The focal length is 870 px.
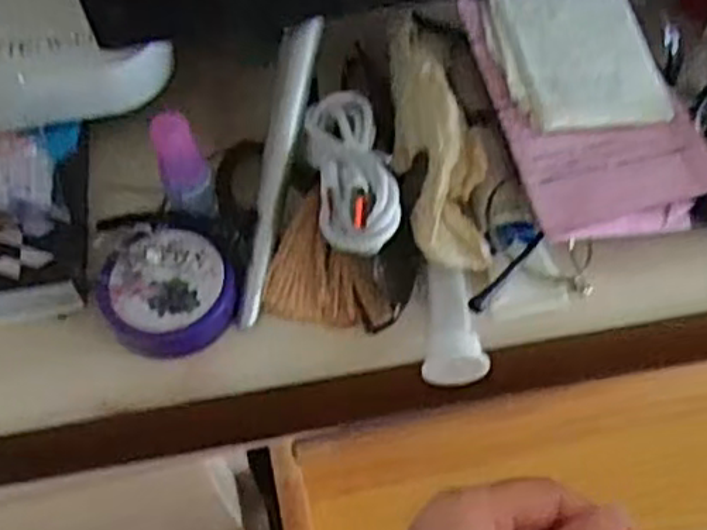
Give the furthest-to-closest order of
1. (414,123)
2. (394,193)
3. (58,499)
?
(58,499)
(414,123)
(394,193)

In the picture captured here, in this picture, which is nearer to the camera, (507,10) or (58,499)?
(507,10)

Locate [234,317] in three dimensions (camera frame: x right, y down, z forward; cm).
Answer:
(-4.7, 2.1, 34.7)

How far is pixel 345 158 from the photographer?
33.6 cm

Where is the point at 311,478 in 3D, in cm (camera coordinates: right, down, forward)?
(-2.7, 13.6, 55.5)

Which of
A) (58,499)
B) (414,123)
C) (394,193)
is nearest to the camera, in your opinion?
(394,193)

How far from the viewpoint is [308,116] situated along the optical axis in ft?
1.19

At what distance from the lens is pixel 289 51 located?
1.171 ft

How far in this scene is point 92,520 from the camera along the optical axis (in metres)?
0.56

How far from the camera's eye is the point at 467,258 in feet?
1.09

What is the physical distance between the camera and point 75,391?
0.34m

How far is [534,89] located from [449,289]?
82mm

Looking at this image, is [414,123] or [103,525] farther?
[103,525]

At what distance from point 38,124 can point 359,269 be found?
0.459 feet

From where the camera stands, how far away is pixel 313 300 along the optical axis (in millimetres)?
346

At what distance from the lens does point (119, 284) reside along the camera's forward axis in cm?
34.0

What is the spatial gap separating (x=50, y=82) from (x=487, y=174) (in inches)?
7.11

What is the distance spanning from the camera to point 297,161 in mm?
357

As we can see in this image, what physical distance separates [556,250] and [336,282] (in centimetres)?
8.7

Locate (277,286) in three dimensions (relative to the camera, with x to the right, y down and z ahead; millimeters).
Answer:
(-30, 9, 348)

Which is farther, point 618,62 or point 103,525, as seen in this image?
point 103,525

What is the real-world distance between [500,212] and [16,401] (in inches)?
8.04

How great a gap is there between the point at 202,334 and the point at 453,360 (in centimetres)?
9.7
